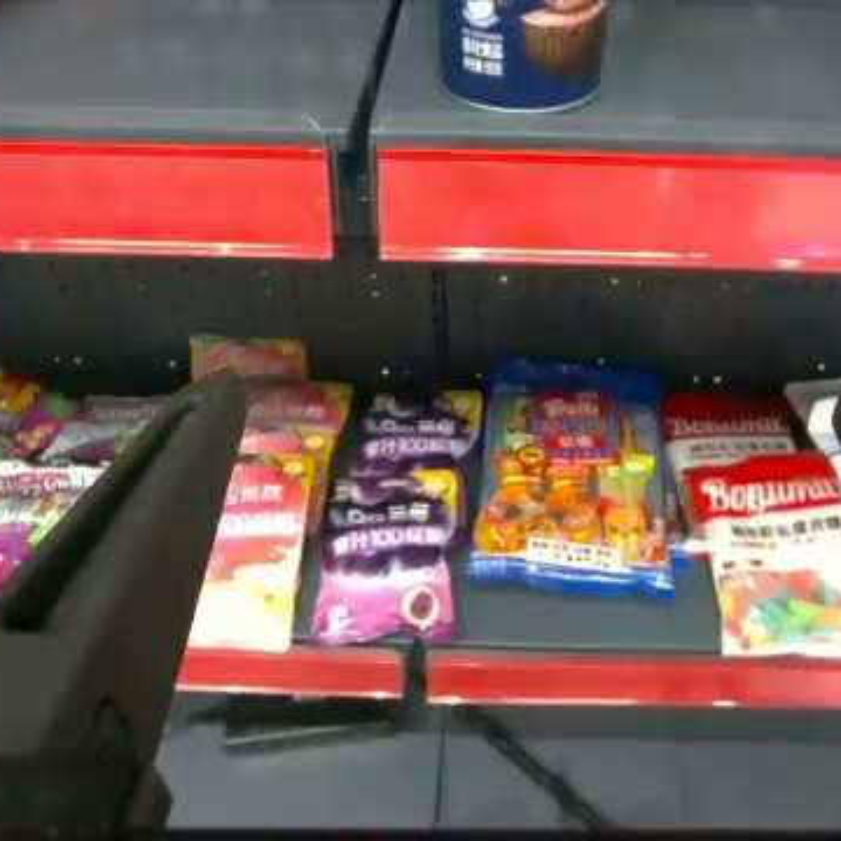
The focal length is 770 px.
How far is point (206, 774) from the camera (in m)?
0.797
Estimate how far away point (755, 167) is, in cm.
26.9
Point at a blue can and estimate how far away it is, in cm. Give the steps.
Pixel: (522, 45)
Edge pixels: (440, 56), (601, 56)
Size in pixels = 601 - 440 = 161 px
Physical size ≈ 6.0 cm
Distance from the camera = focal length · physical size / size in pixels = 770 · 6.0 / 161 = 28.7 cm
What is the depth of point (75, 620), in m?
0.080
